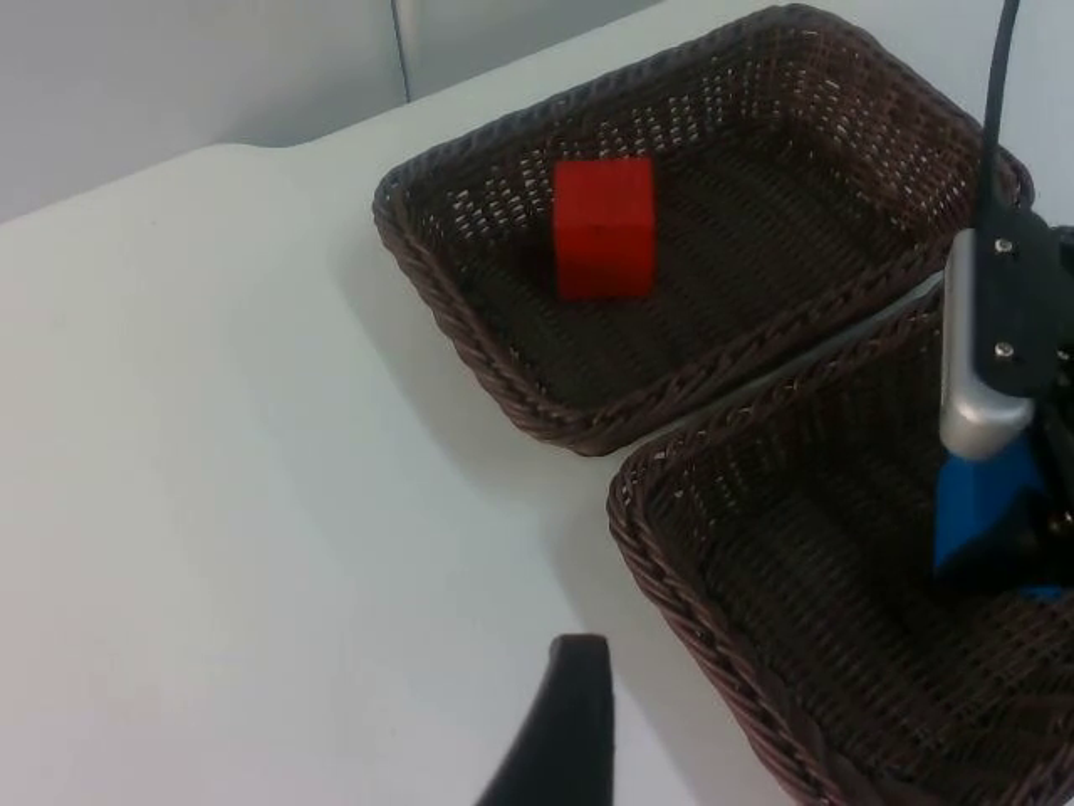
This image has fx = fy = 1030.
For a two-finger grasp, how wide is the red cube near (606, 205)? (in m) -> It measures about 0.048 meters.
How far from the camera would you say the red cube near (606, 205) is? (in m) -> Roughly 0.498 meters from the viewpoint.
